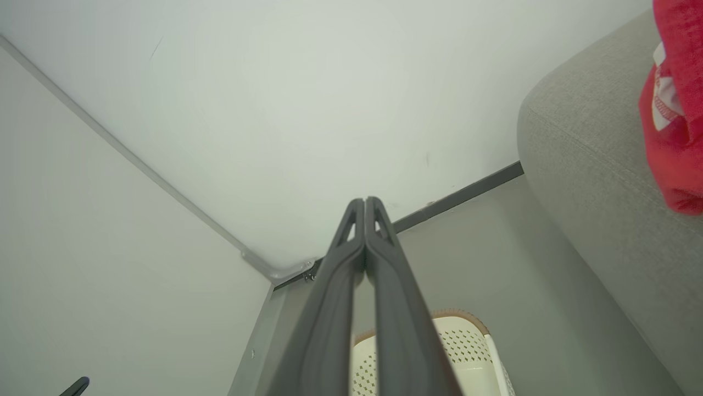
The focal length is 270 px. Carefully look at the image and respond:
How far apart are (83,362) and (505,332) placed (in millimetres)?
927

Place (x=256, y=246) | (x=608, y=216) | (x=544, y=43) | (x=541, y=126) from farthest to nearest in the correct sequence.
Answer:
1. (x=256, y=246)
2. (x=544, y=43)
3. (x=541, y=126)
4. (x=608, y=216)

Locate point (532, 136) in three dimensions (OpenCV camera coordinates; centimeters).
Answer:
(29.4, -13.2, 43.4)

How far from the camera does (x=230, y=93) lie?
29.51 inches

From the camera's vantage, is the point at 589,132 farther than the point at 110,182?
No

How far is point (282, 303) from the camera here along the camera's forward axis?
3.734 ft

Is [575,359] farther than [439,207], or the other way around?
[439,207]

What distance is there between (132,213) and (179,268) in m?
0.22

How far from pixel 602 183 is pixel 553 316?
34.4 cm

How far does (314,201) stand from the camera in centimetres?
94.4

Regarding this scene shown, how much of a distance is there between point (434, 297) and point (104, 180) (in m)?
1.02

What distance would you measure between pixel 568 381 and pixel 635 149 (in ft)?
1.33

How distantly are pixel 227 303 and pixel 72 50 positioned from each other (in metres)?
0.86

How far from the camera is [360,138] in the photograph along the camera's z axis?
0.79 metres

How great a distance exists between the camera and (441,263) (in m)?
0.78

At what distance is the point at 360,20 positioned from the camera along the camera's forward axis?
2.007ft

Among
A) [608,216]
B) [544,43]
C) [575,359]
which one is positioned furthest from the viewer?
[544,43]

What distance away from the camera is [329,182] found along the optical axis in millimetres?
894

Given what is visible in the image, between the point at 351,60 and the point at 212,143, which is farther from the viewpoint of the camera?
the point at 212,143

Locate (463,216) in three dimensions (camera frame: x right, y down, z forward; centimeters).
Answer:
(35.1, -0.4, 84.5)

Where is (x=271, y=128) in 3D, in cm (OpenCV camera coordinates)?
(-23.8, -26.6, 80.0)

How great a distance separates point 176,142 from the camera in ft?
2.84

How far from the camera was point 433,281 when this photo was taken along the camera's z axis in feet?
2.48
